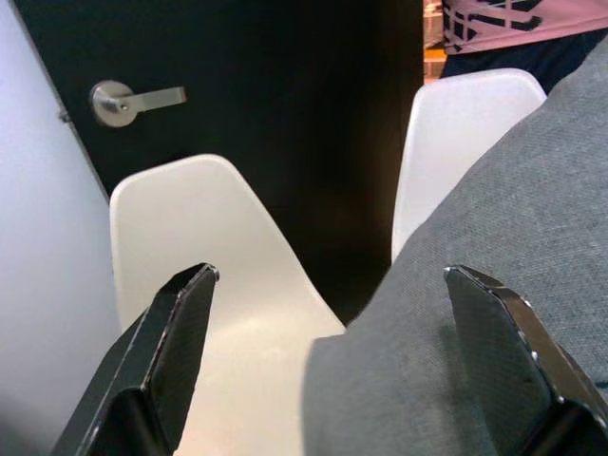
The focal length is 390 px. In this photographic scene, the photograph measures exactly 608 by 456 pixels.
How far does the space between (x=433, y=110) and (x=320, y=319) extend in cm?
47.8

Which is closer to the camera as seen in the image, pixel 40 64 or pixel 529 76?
pixel 40 64

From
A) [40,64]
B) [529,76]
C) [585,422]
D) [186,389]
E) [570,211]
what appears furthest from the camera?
[529,76]

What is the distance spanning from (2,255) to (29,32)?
323 millimetres

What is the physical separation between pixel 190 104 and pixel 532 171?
0.587 metres

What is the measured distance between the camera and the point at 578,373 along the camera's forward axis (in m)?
0.069

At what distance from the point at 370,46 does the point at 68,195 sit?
2.249 ft

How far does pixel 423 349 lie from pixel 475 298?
0.055 metres

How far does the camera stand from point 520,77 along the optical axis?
763 mm

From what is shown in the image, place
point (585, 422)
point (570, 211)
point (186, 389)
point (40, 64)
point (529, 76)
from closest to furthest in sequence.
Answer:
point (585, 422) → point (186, 389) → point (570, 211) → point (40, 64) → point (529, 76)

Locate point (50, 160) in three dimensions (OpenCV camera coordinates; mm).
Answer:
(-384, -101, 576)

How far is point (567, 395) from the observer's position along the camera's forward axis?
65 mm

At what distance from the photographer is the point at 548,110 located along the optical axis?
14.6 centimetres

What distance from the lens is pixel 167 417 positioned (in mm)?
76

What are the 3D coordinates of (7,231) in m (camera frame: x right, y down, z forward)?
(-0.448, 0.006, 0.575)

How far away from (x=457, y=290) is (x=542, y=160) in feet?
0.212

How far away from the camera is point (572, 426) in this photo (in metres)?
0.065

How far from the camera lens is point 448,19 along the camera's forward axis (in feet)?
2.706

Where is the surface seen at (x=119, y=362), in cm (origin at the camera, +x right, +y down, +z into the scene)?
(-3.6, 2.6, 7.4)

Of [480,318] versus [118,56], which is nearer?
[480,318]

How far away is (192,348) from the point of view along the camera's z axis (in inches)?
3.61

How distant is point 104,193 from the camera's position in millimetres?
603

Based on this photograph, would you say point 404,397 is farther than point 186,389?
Yes
